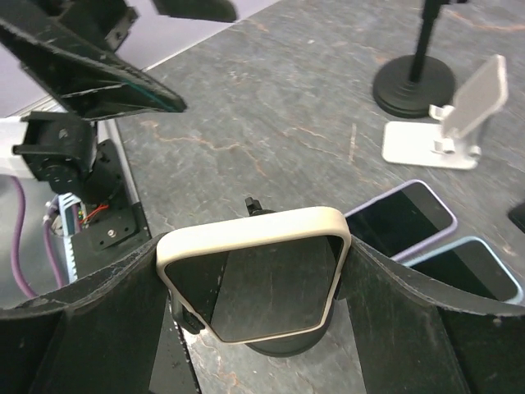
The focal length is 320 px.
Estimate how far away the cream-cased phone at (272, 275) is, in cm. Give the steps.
Actual size ≈ 7.4 cm
Edges: (169, 292), (342, 265)
Apparent size = √((342 − 169)² + (292 − 265)²) = 175 px
Depth = focal length × actual size ÷ apparent size = 320 × 7.4 ÷ 175 = 13.5 cm
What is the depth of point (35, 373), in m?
0.060
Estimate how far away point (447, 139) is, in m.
0.373
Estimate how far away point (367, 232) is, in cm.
37.7
